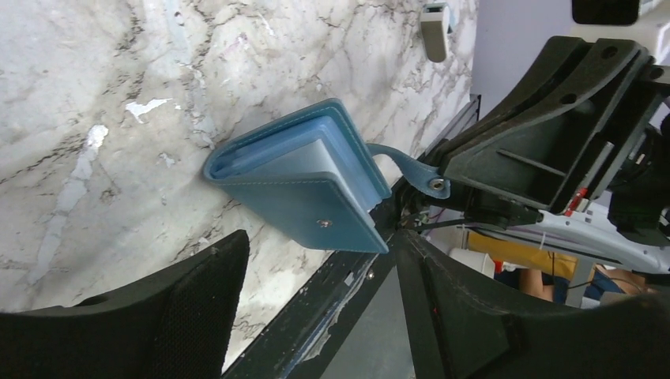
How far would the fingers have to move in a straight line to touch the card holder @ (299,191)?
about 2.6 cm
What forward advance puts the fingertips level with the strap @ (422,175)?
about 5.0 cm
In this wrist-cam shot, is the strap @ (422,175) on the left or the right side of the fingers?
right
